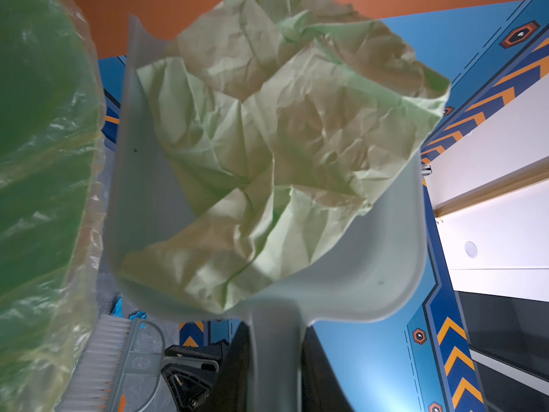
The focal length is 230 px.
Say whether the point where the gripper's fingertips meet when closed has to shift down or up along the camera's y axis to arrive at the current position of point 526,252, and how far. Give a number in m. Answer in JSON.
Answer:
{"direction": "down", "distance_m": 0.237}

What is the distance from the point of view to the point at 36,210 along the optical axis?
11.5cm

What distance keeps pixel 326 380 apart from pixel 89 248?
5.06 inches

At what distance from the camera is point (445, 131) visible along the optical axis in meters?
0.631

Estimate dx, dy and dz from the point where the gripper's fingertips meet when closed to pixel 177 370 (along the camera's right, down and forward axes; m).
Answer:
(-0.124, 0.149, 0.207)

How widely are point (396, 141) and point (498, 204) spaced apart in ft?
7.336

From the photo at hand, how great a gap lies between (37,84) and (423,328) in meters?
1.001

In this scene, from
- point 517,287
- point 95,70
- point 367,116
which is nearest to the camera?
point 367,116

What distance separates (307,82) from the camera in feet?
0.285

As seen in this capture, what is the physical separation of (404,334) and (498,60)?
29.15 inches

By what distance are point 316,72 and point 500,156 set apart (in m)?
2.145

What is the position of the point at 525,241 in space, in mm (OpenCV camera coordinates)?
(1667, 221, 1527)

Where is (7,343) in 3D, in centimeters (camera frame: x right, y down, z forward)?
(-10.3, 4.9, 9.0)

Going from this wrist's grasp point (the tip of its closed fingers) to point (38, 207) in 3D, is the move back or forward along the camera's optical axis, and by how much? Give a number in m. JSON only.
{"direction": "forward", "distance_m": 0.021}

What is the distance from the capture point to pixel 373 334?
2.585 feet

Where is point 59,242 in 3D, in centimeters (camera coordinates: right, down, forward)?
(-10.5, 1.7, 11.3)

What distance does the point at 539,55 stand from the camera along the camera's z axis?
418mm

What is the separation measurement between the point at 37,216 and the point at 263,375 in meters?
0.128

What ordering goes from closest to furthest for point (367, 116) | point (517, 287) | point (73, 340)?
1. point (367, 116)
2. point (73, 340)
3. point (517, 287)

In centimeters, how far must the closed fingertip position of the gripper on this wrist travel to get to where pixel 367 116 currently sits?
8.8

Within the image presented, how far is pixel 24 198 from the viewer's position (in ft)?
0.375

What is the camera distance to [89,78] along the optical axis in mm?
133

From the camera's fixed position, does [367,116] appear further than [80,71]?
No

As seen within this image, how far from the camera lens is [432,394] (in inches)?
28.69

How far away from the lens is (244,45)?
0.091m

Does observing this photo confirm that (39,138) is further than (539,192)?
No

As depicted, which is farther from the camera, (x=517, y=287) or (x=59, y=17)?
(x=517, y=287)
